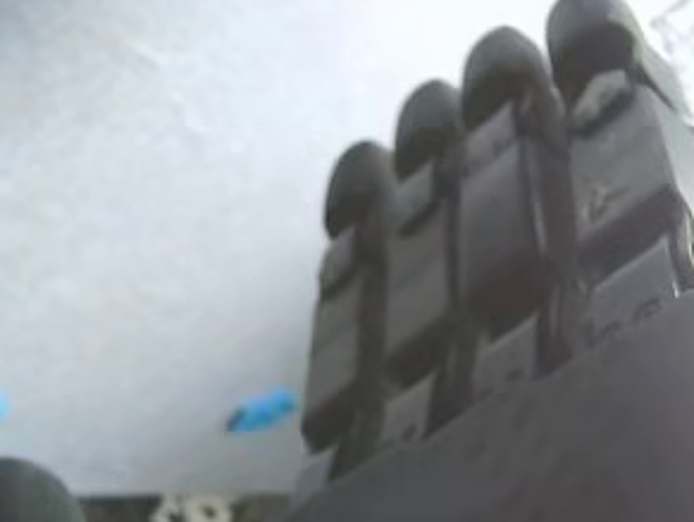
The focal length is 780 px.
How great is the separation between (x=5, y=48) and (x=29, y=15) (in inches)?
0.48

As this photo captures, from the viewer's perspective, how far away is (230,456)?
65.0 centimetres

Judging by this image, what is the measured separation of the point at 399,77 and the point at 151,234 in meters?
0.118

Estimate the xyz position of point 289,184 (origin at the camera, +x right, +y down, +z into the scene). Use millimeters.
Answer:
(-24, -32, 341)

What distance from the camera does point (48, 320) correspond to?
0.344 meters

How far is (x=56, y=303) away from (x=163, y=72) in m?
0.130

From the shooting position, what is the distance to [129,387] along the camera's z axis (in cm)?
44.1

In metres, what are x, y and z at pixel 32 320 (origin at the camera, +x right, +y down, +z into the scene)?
(-0.132, 0.026, 0.337)

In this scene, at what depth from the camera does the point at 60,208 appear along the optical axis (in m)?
0.287

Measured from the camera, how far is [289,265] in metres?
0.403

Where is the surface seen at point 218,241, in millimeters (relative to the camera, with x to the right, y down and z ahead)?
(-57, -8, 353)

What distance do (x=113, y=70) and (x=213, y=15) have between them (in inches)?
1.35

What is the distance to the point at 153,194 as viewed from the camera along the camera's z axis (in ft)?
0.997

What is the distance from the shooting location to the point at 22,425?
41.5 centimetres

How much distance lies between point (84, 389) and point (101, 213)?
15.1 centimetres

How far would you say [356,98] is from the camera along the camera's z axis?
0.313 metres

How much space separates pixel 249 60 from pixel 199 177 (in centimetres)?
5.8

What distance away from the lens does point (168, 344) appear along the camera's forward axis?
41.6 centimetres
